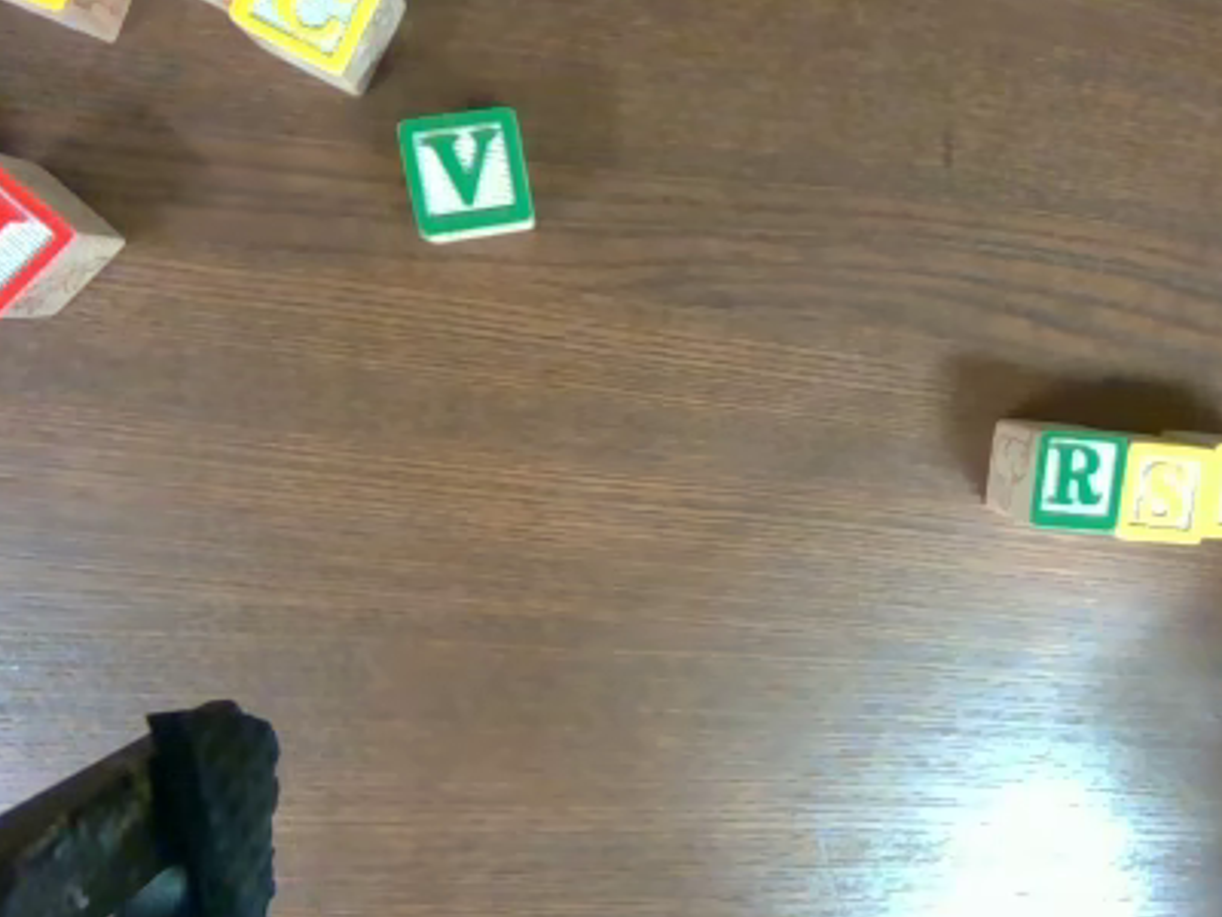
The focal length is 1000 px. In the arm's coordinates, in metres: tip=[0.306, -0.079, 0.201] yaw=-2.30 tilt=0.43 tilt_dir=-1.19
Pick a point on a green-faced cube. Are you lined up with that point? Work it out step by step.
Green-faced cube: at (459, 145)
Spot straight below the gripper: (619, 462)
Offset right in the picture: about -0.042 m
Offset up in the picture: about 0.088 m
Picture right, in the arm's axes = (cos(yaw), sin(yaw)) = (cos(-2.30), sin(-2.30)) = (-0.666, -0.746)
Picture up, in the arm's axes = (-sin(yaw), cos(yaw)) = (0.746, -0.666)
Move = offset right * picture right + offset up * picture up = -0.042 * (-0.666, -0.746) + 0.088 * (0.746, -0.666) = (0.094, -0.027) m
New position = tip + move = (0.306, -0.079) + (0.094, -0.027) = (0.400, -0.106) m
Distance to move = sqrt(0.094^2 + (-0.027)^2) = 0.098 m
Lined up (within 0.02 m)? 0.098 >= 0.02, so no
